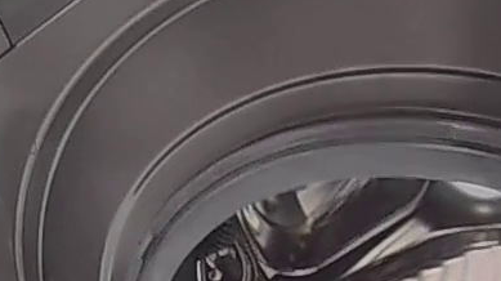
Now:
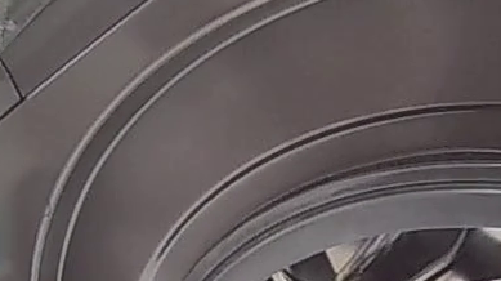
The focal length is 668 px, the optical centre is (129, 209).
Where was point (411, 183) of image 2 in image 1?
[368, 135]
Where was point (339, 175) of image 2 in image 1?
[303, 124]
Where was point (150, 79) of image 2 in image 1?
[129, 33]
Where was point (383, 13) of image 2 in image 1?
out of view
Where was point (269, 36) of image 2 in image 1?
out of view
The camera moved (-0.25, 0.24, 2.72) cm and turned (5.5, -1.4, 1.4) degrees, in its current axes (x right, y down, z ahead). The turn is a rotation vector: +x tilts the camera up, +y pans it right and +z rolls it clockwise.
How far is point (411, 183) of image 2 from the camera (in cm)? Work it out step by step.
Match in image 1: (368, 135)
Lens distortion: too large to triangulate
Depth by eye ~ 21.6 cm
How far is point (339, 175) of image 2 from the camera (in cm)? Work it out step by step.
Match in image 1: (303, 124)
Lens distortion: too large to triangulate
Depth by eye ~ 23.3 cm
